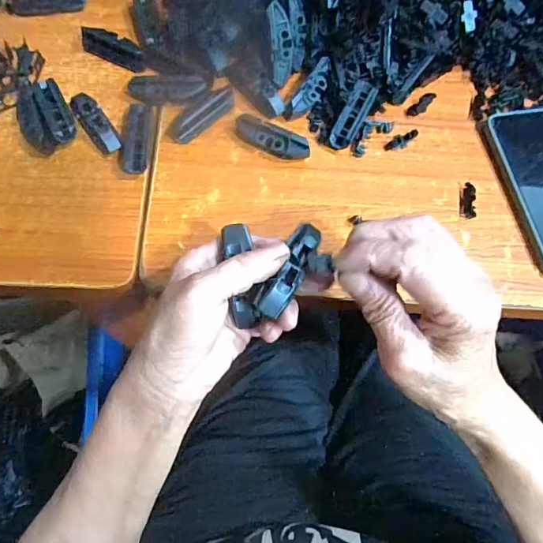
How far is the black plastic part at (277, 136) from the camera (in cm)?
39.4
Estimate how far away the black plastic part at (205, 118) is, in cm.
41.1
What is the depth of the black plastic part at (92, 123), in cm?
39.7
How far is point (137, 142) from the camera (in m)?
0.386
